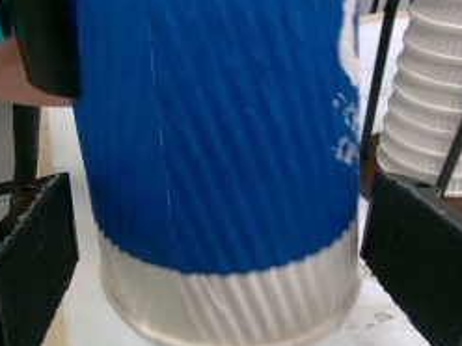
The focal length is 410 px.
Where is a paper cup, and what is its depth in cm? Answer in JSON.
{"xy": [217, 106], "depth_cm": 6.0}
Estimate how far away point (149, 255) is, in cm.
7.5
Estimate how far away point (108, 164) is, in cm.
7.2
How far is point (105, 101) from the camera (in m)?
0.07
